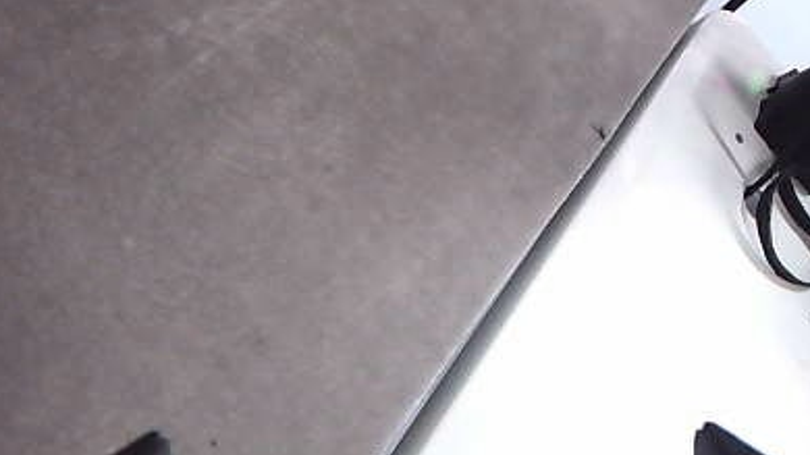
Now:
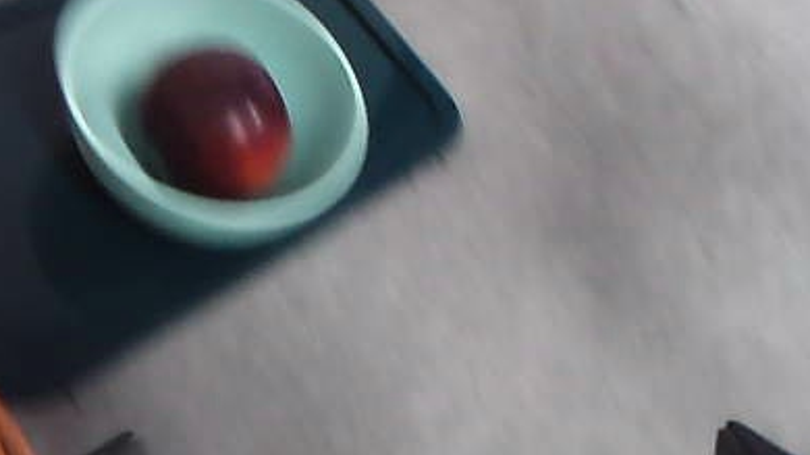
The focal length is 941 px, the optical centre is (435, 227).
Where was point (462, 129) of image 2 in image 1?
out of view
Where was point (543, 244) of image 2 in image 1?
out of view
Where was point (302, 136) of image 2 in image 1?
out of view
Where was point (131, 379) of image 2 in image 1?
out of view
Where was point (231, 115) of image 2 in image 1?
out of view
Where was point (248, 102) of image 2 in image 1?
out of view
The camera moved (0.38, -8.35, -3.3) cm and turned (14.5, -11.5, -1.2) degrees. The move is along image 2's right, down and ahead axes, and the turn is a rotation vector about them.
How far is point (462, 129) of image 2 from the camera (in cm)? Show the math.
In image 1: out of view, so can't triangulate
Estimated depth ≈ 50.3 cm
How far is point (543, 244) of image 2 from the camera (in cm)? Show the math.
In image 1: out of view, so can't triangulate
Estimated depth ≈ 48.8 cm
